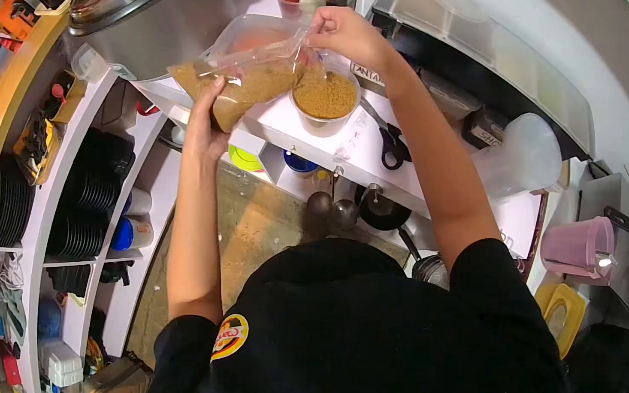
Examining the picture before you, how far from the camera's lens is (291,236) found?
1.32 meters

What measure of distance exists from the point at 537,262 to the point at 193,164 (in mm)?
703

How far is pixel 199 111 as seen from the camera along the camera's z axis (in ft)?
1.01

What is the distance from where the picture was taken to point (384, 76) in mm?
278

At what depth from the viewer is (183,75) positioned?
296mm

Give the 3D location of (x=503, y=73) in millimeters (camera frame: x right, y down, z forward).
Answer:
(286, -183, 289)

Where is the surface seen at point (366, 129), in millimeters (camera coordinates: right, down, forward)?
(99, -127, 489)

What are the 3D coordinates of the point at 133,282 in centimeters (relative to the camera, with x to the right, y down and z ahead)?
(-96.1, 46.7, 111.3)

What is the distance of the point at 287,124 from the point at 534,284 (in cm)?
65.3

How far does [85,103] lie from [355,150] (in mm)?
783

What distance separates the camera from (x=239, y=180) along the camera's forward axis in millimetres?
1344

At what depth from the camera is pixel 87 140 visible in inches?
23.53

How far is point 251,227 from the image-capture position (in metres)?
1.31

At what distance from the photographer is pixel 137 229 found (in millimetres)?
1048

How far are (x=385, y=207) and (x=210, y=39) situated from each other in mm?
1084

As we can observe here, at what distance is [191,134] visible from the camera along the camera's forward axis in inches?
12.58

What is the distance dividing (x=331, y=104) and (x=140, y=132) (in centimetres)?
88.3
